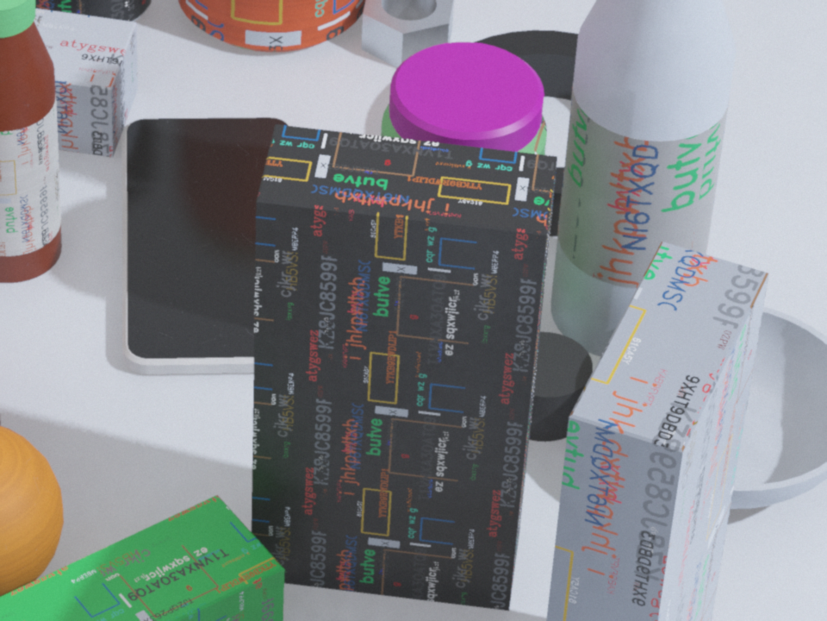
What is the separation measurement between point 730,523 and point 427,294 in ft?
0.663

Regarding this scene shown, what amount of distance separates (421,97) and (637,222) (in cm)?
10.3

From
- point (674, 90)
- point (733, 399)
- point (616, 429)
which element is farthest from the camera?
point (674, 90)

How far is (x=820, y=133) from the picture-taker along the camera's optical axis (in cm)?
137.0

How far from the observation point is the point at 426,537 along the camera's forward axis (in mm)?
1135

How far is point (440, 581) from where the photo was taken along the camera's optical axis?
3.774 feet

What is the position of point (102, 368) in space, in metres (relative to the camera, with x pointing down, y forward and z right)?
(0.023, 1.242, -0.124)

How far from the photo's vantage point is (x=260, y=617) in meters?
1.128

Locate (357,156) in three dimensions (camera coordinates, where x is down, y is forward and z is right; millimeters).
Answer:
(-52, 1055, -19)

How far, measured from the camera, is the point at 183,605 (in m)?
1.104

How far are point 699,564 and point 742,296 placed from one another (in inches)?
4.11

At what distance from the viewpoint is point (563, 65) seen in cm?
136.7

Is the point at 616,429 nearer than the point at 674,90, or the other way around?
the point at 616,429

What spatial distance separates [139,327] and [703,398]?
1.129 ft

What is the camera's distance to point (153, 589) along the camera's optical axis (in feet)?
3.636

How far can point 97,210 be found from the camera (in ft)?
4.301

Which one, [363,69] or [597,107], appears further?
[363,69]

